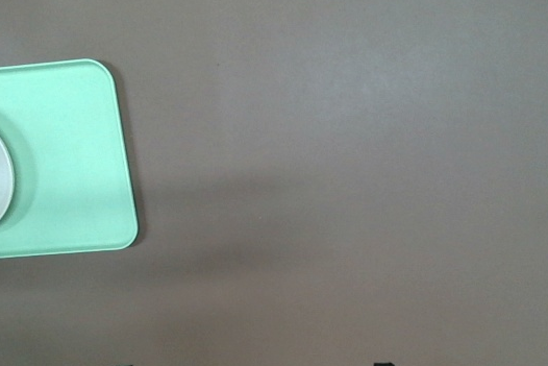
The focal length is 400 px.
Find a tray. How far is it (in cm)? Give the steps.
Location: (53, 112)
Edge pixels: (28, 65), (42, 253)
Apparent span = sqrt((42 - 28)^2 + (253 - 65)^2) = 189 px
True span: about 26.9 cm
Distance from the camera = focal length * true span / apparent span = 400 * 26.9 / 189 = 56.9 cm
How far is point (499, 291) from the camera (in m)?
0.597
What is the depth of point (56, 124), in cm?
56.1
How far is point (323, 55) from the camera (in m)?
0.530
